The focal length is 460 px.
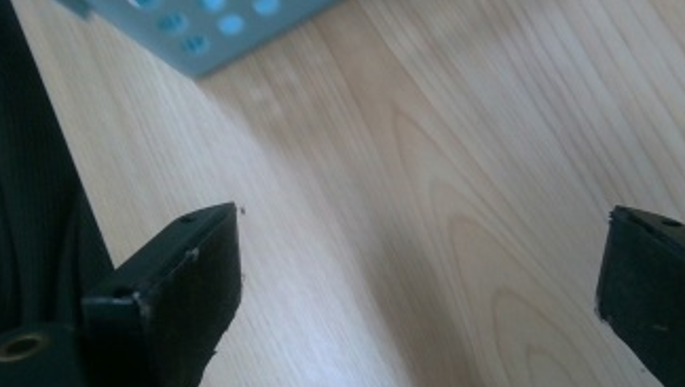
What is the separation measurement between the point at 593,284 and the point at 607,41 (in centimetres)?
8.9

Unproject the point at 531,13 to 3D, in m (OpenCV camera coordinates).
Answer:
(0.072, -0.068, 0.171)

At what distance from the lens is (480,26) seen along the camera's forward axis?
0.174 metres

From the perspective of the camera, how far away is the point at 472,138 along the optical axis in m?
0.167

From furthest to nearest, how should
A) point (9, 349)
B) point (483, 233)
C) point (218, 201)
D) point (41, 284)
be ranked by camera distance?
point (41, 284), point (218, 201), point (483, 233), point (9, 349)

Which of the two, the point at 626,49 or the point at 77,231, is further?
the point at 77,231

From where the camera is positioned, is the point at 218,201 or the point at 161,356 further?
the point at 218,201

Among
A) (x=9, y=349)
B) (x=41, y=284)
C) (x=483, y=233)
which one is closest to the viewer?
(x=9, y=349)

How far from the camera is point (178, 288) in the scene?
0.073 meters

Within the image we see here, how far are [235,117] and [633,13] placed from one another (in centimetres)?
15.5

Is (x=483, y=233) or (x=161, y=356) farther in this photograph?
(x=483, y=233)

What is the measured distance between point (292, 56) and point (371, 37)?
0.032 metres

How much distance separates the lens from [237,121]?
0.187 m

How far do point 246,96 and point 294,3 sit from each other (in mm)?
40

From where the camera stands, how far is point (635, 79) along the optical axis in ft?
0.521

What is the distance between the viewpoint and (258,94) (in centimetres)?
18.8

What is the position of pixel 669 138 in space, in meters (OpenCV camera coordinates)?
(0.114, -0.019, 0.153)

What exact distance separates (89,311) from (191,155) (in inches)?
5.17

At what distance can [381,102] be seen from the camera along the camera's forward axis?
0.578 feet

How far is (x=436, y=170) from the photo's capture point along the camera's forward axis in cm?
16.7

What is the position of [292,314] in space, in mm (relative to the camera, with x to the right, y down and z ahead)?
(-18, 44, 168)

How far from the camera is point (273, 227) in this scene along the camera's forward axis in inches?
6.91

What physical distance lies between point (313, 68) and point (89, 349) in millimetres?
141
